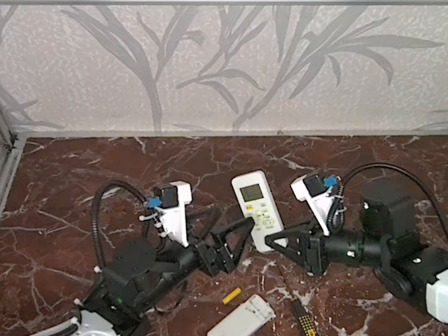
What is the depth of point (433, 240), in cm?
105.1
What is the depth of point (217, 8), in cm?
103.0
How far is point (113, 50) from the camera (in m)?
1.096
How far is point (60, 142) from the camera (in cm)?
126.5
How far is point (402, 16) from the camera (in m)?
1.050
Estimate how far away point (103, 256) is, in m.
0.618
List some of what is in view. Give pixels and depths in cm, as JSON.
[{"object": "black yellow screwdriver", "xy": [309, 328], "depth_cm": 89.6}]
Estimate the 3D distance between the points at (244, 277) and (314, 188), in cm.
34.8
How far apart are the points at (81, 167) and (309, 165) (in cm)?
55.8
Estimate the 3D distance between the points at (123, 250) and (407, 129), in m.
0.946
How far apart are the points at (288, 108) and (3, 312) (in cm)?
80.2
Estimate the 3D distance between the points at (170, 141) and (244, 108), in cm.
20.7
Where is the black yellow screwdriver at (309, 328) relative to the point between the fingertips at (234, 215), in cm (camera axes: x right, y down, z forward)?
14.4, 21.9, 12.0
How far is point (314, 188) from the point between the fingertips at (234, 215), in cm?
13.9
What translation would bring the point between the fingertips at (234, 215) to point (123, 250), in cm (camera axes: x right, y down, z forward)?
-15.0, 3.5, -14.2
